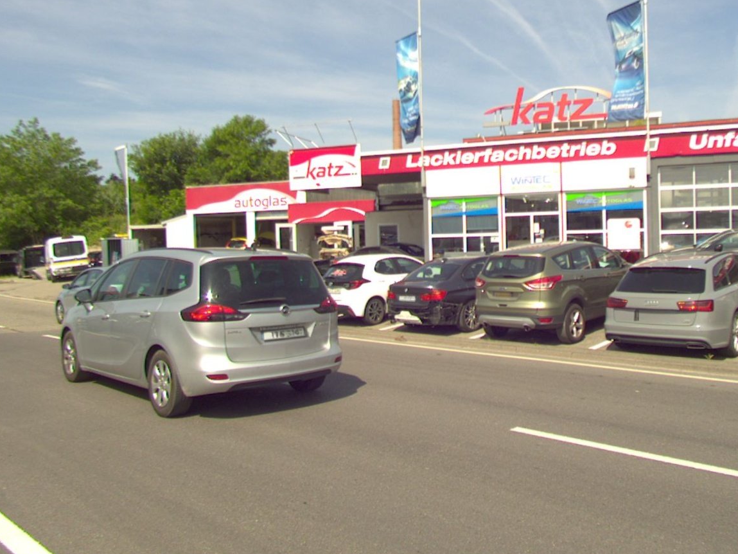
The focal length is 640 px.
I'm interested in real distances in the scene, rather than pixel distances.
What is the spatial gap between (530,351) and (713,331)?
2.71 m

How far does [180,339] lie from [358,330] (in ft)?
5.36

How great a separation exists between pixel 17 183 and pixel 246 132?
19.3m

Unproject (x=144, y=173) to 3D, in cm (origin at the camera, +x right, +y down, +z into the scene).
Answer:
(-1708, -777, 5138)

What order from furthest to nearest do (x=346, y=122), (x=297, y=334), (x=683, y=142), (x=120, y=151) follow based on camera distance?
(x=120, y=151), (x=346, y=122), (x=683, y=142), (x=297, y=334)

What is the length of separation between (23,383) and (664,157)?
17825 mm

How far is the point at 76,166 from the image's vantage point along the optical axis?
187 ft

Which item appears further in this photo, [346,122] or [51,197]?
[51,197]

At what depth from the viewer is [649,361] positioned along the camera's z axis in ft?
28.0

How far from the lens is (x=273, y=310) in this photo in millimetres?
5410

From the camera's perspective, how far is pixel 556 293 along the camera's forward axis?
10.3 metres

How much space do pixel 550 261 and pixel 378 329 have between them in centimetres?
552

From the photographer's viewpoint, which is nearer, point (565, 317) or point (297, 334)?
point (297, 334)

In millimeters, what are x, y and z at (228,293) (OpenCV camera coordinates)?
(-1153, 130, 5546)

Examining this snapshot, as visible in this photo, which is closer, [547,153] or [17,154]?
[547,153]

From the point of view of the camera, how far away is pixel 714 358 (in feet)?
27.8

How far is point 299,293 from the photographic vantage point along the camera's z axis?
5.44m

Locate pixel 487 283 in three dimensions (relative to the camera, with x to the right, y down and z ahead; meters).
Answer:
(2.09, 0.11, 11.04)

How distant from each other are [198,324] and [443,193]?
1721 cm

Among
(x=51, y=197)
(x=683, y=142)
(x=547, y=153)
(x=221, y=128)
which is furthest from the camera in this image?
(x=51, y=197)

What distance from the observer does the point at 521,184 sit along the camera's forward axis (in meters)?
21.1

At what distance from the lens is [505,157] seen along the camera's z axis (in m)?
21.3

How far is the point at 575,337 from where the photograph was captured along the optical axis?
10.6m
